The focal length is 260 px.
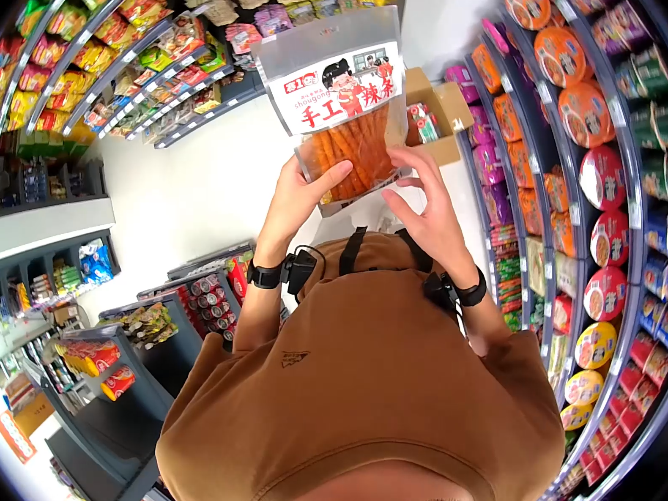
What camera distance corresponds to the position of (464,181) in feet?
4.62

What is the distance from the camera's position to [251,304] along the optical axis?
376 millimetres

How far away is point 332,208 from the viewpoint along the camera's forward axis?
1.159 ft

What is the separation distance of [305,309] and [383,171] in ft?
0.73

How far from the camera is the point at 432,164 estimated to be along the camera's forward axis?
29.0 cm

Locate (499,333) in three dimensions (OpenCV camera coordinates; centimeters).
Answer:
(26.8, 13.5, 34.7)

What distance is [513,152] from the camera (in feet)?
2.81

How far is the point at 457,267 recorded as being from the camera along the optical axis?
0.31 metres

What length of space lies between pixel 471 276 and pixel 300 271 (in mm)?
238

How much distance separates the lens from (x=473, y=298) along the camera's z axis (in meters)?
0.32

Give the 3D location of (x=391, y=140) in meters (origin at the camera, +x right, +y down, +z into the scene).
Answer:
(0.075, -0.144, 0.316)

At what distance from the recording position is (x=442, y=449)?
147mm

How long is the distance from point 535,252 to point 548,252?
10.7 centimetres

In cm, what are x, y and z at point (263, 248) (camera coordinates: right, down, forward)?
(-9.1, -0.2, 33.1)

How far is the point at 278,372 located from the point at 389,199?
0.760 feet

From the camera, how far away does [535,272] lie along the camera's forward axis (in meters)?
0.92

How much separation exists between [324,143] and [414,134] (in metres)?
1.10

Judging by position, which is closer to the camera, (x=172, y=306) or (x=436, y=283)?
(x=436, y=283)

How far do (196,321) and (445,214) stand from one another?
53.45 inches
